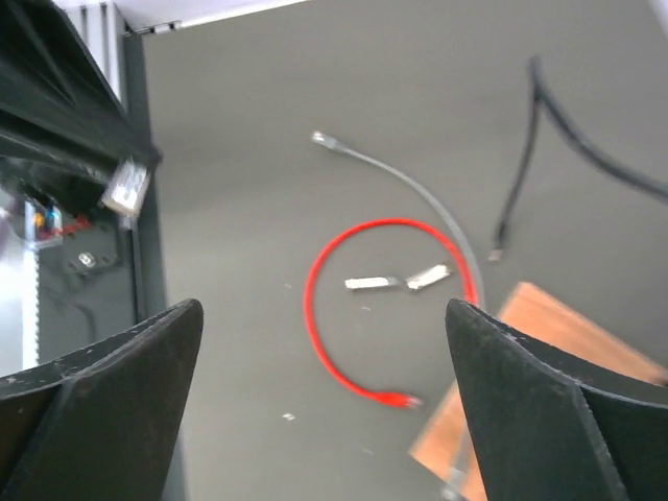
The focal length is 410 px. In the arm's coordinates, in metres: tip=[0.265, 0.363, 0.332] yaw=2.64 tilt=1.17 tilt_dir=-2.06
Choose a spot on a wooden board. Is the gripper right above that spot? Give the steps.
Wooden board: at (532, 310)
Spot straight below the gripper: (330, 355)
Error right in the picture: about 0.221 m
Error up in the picture: about 0.047 m
Picture right, in the arm's axes = (cos(yaw), sin(yaw)) = (cos(2.64), sin(2.64)) = (-0.877, 0.481)
Picture up, in the arm's axes = (-sin(yaw), cos(yaw)) = (-0.481, -0.877)
Move = error right * picture right + error up * picture up = 0.221 * (-0.877, 0.481) + 0.047 * (-0.481, -0.877) = (-0.216, 0.065) m
New position = tip + move = (0.265, 0.363) + (-0.216, 0.065) = (0.049, 0.428) m
Distance to move = sqrt((-0.216)^2 + 0.065^2) = 0.226 m
Lined up (within 0.02 m)? 0.226 >= 0.02, so no
